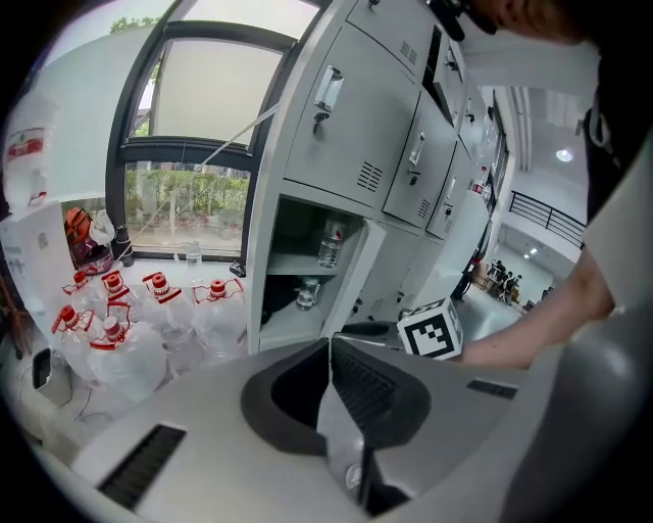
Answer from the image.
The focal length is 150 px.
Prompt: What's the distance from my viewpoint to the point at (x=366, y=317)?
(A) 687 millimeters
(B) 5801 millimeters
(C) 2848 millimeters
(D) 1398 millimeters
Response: A

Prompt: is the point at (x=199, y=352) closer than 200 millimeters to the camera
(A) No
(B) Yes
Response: A

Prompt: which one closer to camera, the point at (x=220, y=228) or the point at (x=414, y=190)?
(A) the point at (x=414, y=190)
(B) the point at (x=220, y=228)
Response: A

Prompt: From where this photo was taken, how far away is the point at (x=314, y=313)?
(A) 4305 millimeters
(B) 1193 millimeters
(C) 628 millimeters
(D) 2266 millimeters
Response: C

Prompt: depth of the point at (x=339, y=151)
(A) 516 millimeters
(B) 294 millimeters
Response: B

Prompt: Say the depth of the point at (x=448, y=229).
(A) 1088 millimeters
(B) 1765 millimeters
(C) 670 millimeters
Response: C

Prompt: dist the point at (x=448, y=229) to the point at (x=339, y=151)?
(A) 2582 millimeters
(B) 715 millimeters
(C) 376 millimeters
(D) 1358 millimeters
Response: B

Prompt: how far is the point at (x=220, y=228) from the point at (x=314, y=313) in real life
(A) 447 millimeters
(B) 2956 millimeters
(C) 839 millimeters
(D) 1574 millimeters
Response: C

